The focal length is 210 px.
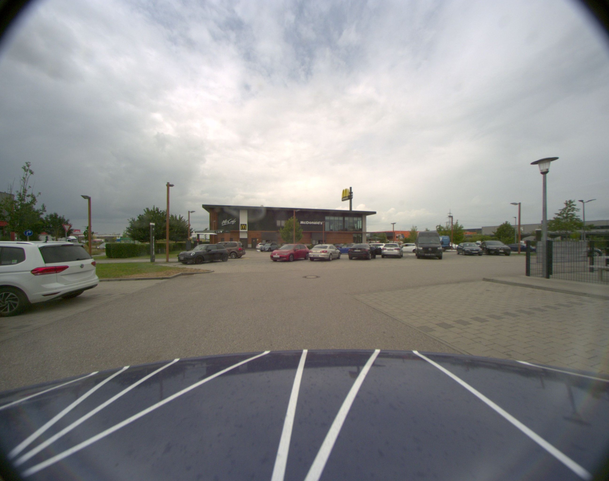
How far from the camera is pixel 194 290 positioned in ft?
24.5

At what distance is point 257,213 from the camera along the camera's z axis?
48492 mm

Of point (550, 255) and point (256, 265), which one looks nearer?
point (550, 255)

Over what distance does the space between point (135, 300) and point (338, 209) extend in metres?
48.5

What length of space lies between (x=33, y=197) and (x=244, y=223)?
35494 mm

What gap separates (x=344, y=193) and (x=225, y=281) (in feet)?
236

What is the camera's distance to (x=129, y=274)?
10586 mm

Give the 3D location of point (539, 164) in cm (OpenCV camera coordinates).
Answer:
(813, -272, 744)

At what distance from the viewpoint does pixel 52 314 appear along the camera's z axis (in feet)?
17.1

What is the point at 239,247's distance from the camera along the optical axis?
815 inches

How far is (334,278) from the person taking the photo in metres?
9.18

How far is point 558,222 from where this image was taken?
25.4 m

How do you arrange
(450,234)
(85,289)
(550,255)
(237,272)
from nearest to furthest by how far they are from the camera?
(85,289), (550,255), (237,272), (450,234)

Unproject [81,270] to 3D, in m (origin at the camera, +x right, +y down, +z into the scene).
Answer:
(-5.94, 0.73, 5.68)

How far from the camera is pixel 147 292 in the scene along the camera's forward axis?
24.0ft

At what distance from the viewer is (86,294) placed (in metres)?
5.85

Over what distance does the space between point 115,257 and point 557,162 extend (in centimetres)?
3079

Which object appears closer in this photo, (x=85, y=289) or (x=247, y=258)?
(x=85, y=289)

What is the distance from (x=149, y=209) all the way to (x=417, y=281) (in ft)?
114

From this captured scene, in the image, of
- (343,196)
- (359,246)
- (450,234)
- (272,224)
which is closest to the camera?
(359,246)

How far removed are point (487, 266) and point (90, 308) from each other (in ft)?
58.7

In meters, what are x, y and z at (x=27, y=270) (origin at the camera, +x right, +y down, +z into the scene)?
(-6.18, 0.61, 4.76)

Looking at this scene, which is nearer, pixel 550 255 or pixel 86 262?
pixel 86 262
